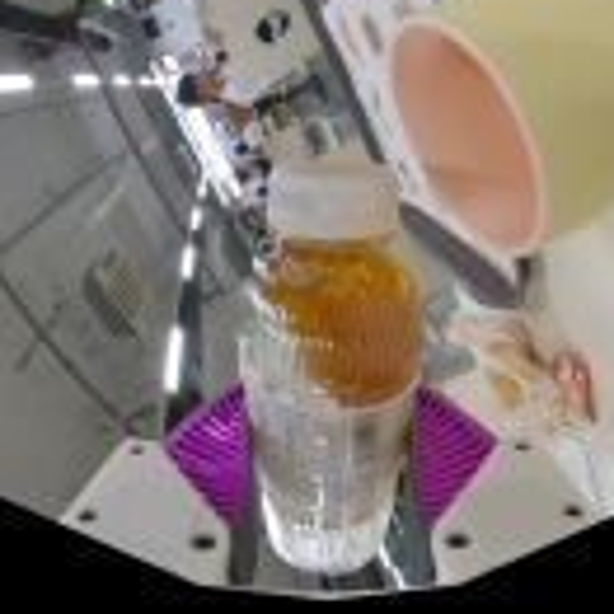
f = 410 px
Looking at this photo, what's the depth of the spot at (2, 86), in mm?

2666 mm

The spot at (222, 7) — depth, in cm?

51.8 cm

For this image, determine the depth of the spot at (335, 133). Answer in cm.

262.8 cm

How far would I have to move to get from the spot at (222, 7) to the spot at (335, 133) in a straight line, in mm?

2251 mm

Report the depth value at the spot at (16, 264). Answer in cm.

354.2 cm

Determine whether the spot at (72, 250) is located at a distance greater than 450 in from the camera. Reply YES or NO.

NO

